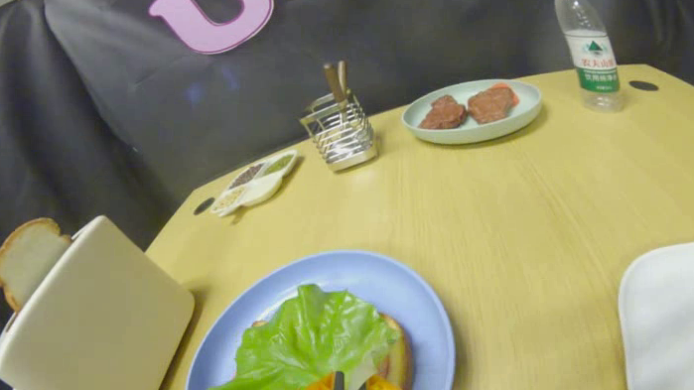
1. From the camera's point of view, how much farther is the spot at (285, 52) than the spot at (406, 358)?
549 millimeters.
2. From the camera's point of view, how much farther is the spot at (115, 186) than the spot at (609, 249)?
599 millimeters.
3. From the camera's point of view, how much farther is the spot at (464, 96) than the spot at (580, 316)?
383 millimeters.
